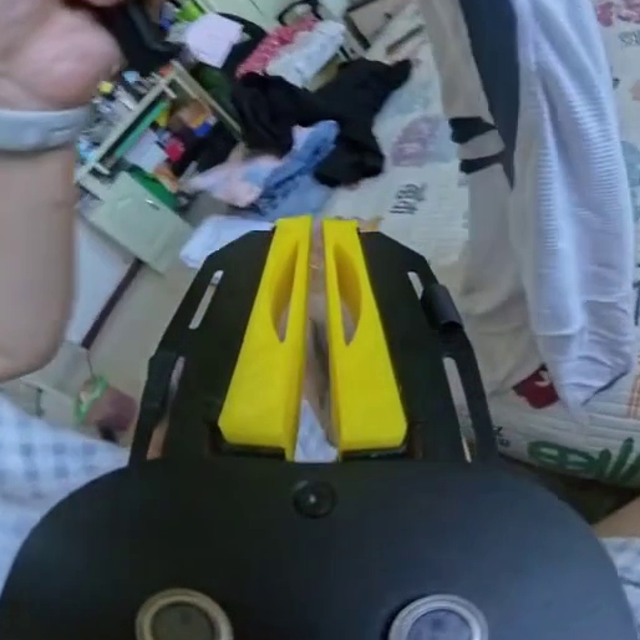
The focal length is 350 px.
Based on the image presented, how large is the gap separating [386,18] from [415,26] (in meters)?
0.799

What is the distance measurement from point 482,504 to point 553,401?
13.64 inches

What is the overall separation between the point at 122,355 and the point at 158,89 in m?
1.801

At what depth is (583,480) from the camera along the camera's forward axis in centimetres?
33.6

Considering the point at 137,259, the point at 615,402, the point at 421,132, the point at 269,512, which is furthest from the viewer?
the point at 137,259

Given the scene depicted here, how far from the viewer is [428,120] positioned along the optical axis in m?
0.616

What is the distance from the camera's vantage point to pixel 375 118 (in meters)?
0.740

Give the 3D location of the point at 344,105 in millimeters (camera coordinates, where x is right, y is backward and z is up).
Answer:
(59, -717, 500)

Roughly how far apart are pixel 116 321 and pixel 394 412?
2.979 metres

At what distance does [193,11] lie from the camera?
164.7cm

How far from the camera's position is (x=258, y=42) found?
1492 mm

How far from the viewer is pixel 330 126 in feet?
2.289

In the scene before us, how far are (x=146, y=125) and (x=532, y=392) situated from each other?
2.405m

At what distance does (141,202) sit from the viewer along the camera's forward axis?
6.636ft

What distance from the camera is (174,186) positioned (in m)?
2.270

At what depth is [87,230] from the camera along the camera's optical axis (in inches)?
88.69

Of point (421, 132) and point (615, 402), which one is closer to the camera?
point (615, 402)

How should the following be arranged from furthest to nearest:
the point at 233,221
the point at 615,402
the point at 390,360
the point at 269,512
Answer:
the point at 233,221 → the point at 615,402 → the point at 390,360 → the point at 269,512

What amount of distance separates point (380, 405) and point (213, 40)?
6.698 ft

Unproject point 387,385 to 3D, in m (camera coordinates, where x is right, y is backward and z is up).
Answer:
(0.014, -0.072, -0.014)

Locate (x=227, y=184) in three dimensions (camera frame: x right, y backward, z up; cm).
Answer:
(-20.2, -69.3, 28.2)

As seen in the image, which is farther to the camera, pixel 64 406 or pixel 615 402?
pixel 64 406
